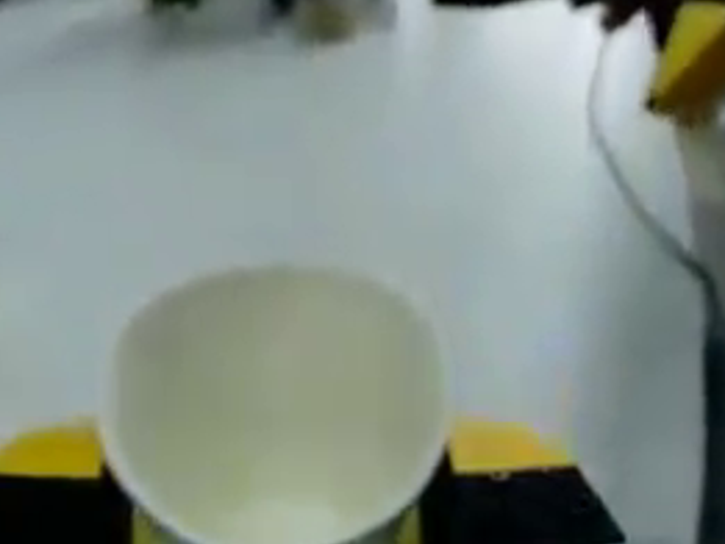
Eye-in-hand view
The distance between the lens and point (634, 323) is 29.5 centimetres.
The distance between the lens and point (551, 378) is 26.5 centimetres.
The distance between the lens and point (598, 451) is 23.1 centimetres.
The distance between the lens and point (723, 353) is 27.5 centimetres.
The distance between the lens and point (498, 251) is 34.7 centimetres.
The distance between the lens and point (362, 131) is 47.6 centimetres.
